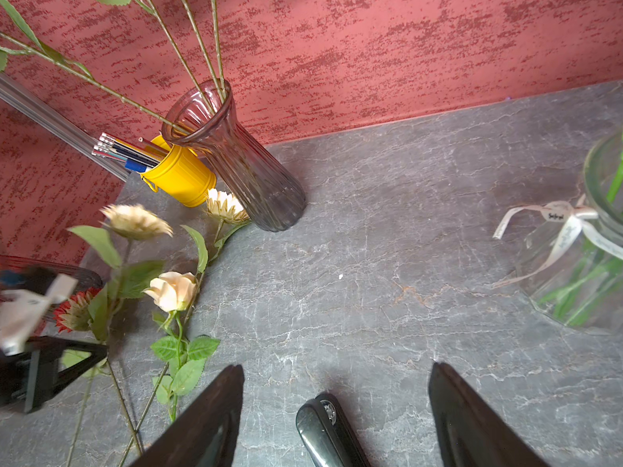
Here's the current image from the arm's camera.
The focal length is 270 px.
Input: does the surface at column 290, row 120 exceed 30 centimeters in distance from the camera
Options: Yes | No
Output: Yes
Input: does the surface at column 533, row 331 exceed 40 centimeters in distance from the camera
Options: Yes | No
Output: No
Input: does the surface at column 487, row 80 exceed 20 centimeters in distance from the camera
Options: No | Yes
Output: Yes
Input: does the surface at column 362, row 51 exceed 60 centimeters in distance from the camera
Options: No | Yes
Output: No
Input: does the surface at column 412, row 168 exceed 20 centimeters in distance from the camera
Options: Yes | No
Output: Yes
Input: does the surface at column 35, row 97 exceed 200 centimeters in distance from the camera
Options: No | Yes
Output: No
